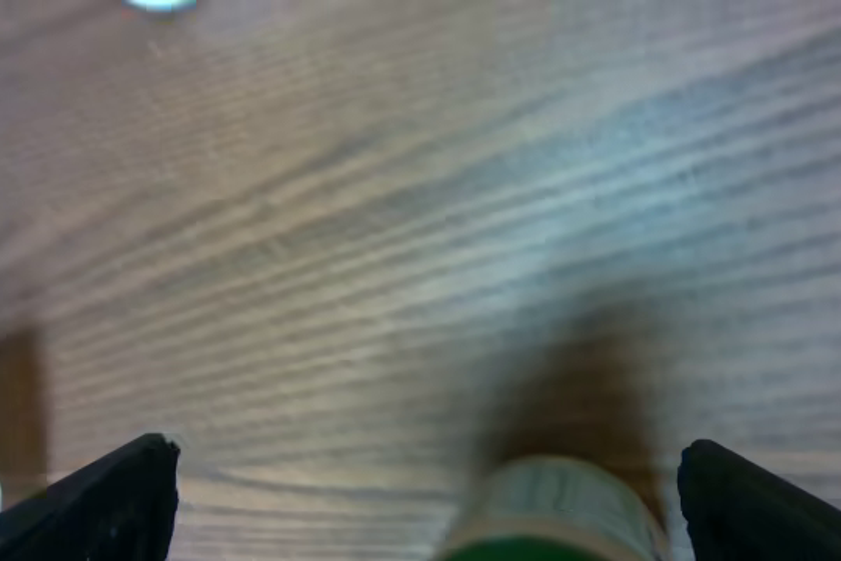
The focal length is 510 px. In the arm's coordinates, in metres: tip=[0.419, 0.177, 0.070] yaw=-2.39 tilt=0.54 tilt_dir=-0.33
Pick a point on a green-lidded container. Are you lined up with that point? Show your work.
Green-lidded container: pixel (555, 511)
Where the gripper would land: (503, 392)
Gap right in the picture ≈ 0.020 m
Gap up in the picture ≈ -0.018 m
Picture right, in the arm's axes = (cos(yaw), sin(yaw)) = (cos(-2.39), sin(-2.39)) = (-0.731, -0.683)
Picture up, in the arm's axes = (-sin(yaw), cos(yaw)) = (0.683, -0.731)
Move = gap right * picture right + gap up * picture up = 0.020 * (-0.731, -0.683) + (-0.018) * (0.683, -0.731) = (-0.027, -0.001) m
New position = tip + move = (0.419, 0.177) + (-0.027, -0.001) = (0.392, 0.176) m
Length of the move = sqrt((-0.027)^2 + (-0.001)^2) = 0.027 m
Lined up (within 0.02 m)? 0.027 >= 0.02, so no
